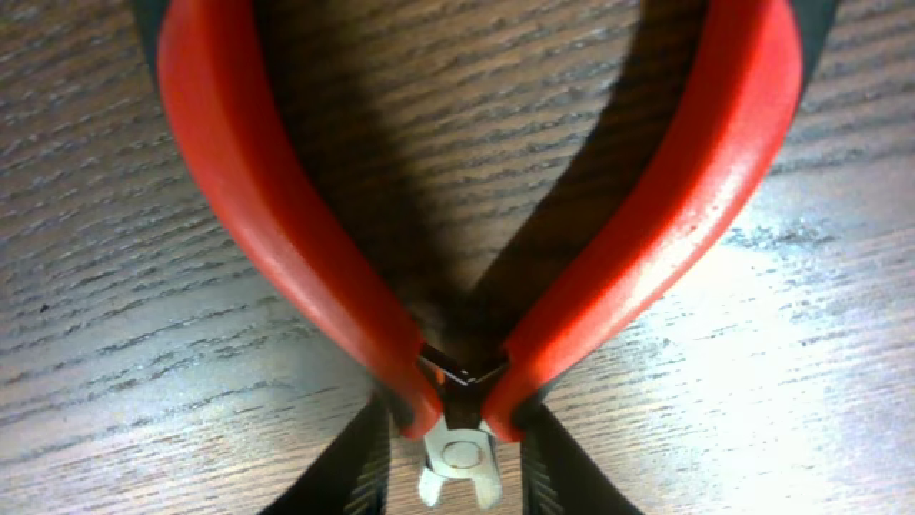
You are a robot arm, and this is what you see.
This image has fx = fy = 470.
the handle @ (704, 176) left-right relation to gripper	right
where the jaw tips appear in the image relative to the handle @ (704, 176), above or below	below
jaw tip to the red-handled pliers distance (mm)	81
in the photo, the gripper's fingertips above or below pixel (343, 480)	above
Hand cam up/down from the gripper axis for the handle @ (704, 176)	up
